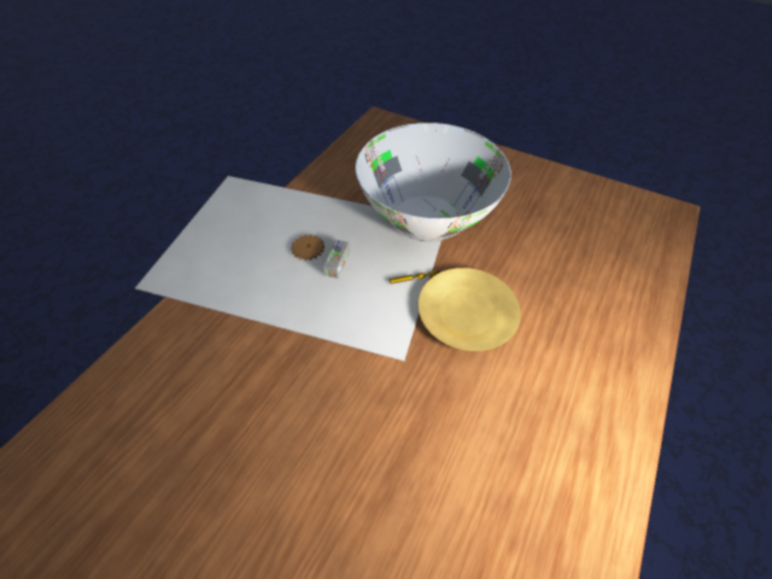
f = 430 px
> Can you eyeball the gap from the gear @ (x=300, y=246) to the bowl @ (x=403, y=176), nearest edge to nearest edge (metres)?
0.106
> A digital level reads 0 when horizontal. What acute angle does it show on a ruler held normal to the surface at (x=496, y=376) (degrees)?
90
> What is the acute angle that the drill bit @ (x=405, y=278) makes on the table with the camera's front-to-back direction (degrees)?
76
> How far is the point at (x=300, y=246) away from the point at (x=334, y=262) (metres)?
0.083
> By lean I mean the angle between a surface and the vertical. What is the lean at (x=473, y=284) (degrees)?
68
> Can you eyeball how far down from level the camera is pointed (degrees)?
52
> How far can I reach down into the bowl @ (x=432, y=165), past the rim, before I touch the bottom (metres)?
0.110
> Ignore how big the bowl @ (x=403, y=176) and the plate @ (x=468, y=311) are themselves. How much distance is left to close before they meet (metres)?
0.053
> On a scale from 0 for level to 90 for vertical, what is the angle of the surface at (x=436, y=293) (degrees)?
21
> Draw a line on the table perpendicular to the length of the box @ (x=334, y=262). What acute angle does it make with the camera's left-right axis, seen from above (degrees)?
15
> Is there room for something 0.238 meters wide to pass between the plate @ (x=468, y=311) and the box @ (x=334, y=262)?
no
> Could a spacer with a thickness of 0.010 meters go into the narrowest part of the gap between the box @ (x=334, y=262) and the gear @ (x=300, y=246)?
yes
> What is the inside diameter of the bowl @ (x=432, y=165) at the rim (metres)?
0.243
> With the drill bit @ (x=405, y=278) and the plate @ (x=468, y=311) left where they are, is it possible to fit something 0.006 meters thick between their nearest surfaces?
yes
